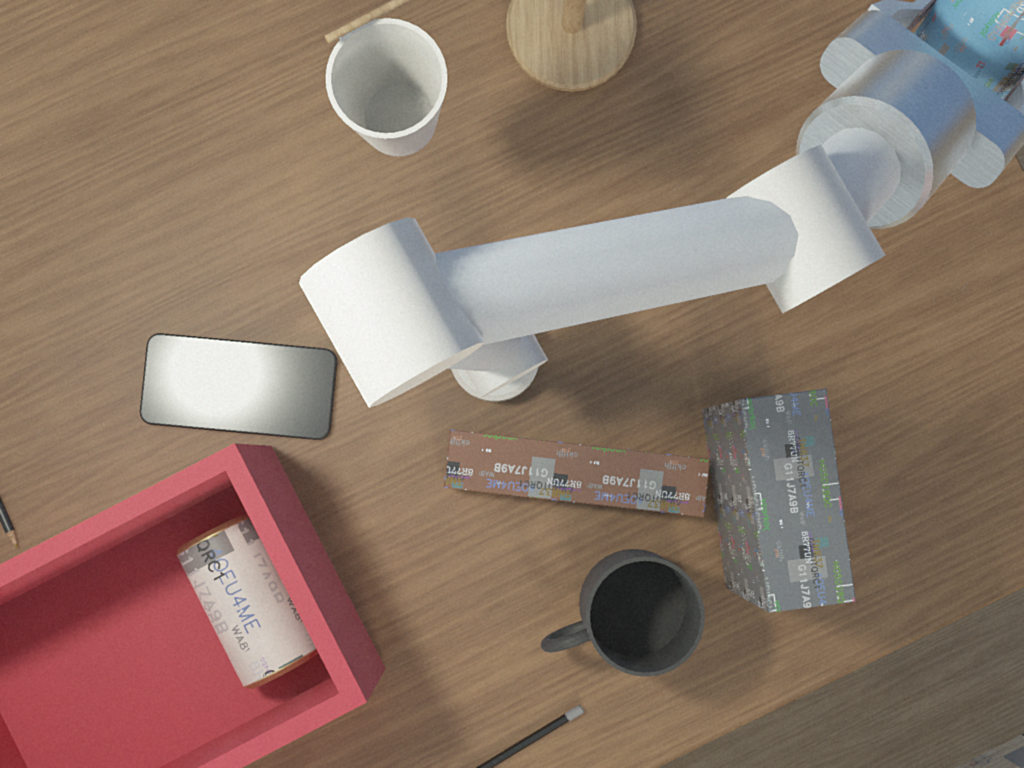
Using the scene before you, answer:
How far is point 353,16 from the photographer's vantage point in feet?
4.100

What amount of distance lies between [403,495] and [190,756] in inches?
10.14

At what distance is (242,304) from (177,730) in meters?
0.343

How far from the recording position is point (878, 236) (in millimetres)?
1243

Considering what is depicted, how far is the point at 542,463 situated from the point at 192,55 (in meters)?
0.437

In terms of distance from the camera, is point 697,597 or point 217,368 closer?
point 697,597

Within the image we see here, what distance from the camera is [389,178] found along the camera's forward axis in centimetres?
124.3

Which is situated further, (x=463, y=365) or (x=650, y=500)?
(x=650, y=500)

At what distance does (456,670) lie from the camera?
1.224 metres

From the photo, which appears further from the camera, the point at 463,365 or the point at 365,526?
the point at 365,526

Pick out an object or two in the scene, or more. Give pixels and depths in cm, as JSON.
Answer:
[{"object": "can", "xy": [246, 602], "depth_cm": 115.7}]

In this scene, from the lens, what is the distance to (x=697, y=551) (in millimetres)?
1230

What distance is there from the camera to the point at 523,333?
25.47 inches

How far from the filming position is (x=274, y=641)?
1.157 m

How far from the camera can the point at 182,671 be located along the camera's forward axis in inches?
48.02

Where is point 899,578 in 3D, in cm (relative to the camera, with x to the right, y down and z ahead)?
(31.0, 15.6, 122.9)

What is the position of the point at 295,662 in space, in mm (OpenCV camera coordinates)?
(-163, 210, 1159)

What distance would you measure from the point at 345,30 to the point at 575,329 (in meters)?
0.391
